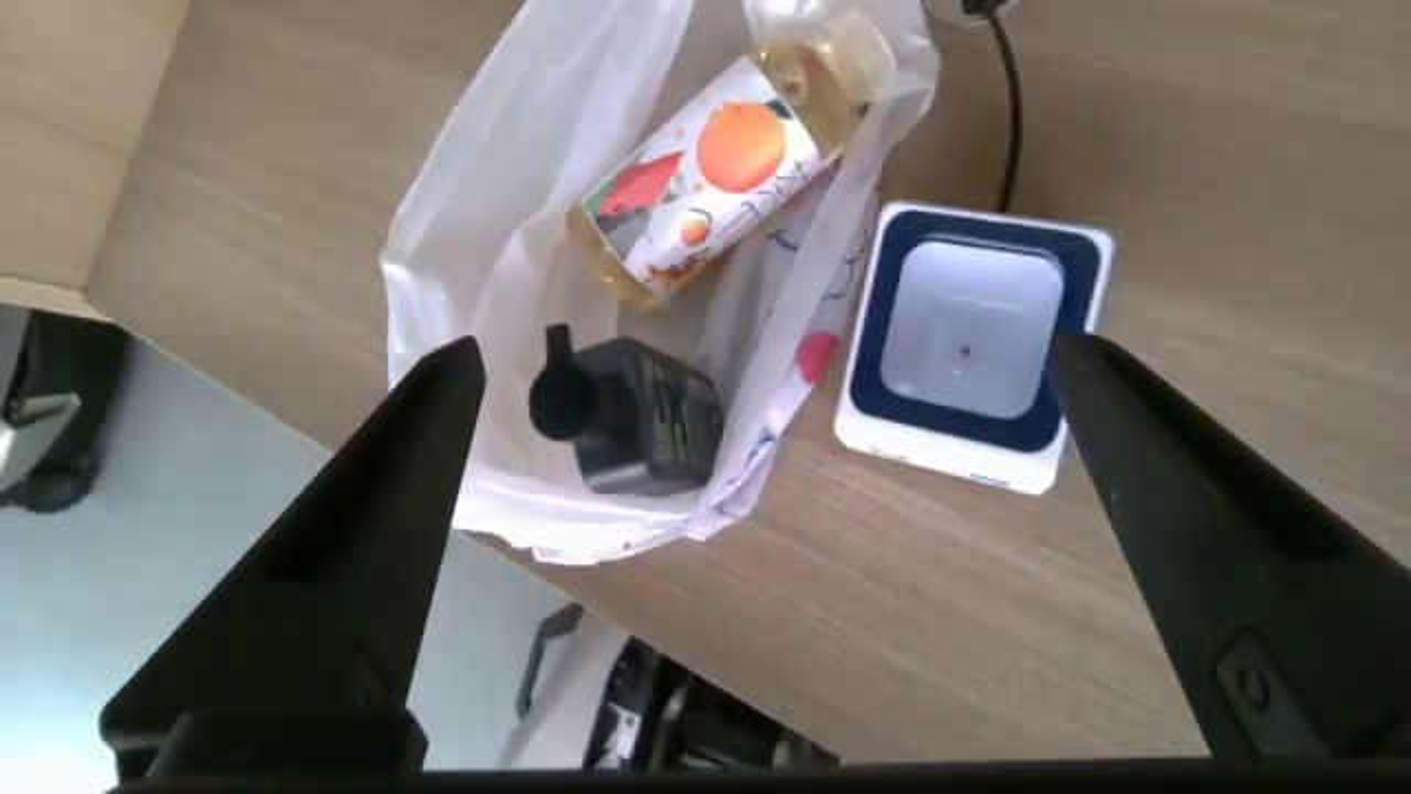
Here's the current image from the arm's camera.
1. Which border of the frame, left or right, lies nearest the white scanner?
right
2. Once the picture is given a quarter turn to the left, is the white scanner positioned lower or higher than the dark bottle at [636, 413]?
higher
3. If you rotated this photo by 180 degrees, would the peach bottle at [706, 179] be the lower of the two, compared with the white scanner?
yes
